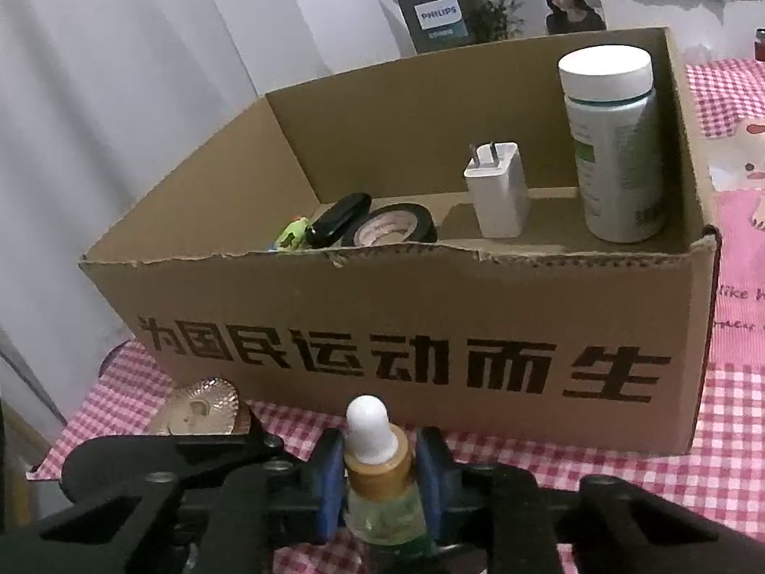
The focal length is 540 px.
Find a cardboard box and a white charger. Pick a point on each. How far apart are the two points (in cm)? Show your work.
Cardboard box: at (559, 334), depth ~ 17.2 cm
White charger: at (495, 178), depth ~ 32.2 cm
Gap in the image plane ~ 9.1 cm
Depth gap = 32.2 - 17.2 = 15.0 cm
Straight-line distance = sqrt(gap in the image plane**2 + depth gap**2) = sqrt(9.1**2 + 15.0**2) = 17.5 cm
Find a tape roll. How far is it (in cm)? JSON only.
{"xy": [395, 224], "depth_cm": 39.1}
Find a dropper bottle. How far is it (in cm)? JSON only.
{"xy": [383, 500], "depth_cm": 12.7}
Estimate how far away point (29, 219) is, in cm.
104.8
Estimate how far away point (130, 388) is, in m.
0.369
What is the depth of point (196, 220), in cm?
36.3
